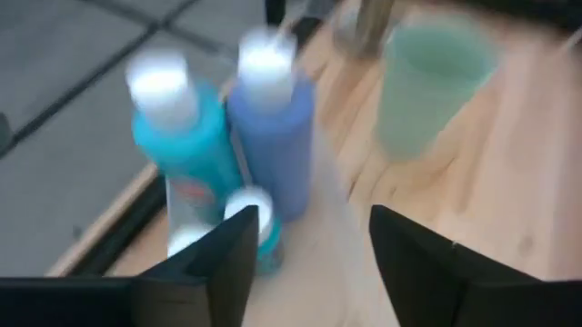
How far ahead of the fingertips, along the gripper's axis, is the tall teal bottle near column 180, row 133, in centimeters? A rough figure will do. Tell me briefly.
Still 5 centimetres.

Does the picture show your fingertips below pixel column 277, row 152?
Yes.

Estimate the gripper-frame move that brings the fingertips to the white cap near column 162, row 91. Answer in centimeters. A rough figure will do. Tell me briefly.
It's 7 centimetres left, 4 centimetres up and 4 centimetres forward.

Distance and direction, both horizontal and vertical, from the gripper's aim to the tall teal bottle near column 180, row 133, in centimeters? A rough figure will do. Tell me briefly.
Move 7 centimetres left and 2 centimetres up.

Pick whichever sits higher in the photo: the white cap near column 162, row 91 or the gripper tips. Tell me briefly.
In the photo, the white cap near column 162, row 91 appears higher than the gripper tips.

